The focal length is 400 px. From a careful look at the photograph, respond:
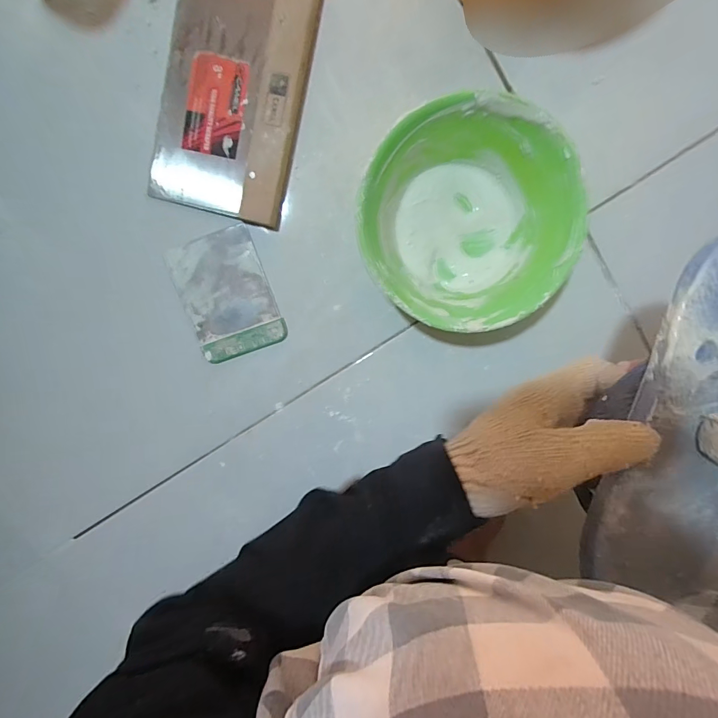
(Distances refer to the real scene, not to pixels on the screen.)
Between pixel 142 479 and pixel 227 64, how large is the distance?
1.564 ft

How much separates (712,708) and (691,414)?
198mm

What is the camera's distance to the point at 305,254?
371mm

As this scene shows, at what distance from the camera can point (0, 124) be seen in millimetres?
371

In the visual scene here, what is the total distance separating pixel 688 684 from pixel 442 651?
0.05 metres

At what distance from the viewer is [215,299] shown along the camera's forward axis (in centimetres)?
36.9

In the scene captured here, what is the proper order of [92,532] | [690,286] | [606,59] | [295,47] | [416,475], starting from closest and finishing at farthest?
[690,286] → [416,475] → [295,47] → [606,59] → [92,532]

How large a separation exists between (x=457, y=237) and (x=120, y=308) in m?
0.40

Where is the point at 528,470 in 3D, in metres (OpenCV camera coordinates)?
(0.091, 0.060, 0.217)

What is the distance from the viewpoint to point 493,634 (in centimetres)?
10.6

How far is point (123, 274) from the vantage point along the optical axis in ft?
1.62

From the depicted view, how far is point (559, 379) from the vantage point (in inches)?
9.60

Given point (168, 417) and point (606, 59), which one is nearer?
point (606, 59)

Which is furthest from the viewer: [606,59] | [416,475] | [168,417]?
[168,417]

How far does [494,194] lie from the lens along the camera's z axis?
34.7 cm

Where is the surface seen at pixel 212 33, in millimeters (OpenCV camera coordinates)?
(-122, -271, 336)

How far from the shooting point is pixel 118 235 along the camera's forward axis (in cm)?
48.3

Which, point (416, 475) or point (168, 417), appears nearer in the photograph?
point (416, 475)

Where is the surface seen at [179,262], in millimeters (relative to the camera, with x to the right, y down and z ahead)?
(-161, -86, 363)

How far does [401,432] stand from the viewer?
0.39 m

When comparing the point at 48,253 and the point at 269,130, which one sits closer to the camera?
the point at 269,130

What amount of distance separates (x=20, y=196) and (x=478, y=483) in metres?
0.47

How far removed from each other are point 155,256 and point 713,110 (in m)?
0.62
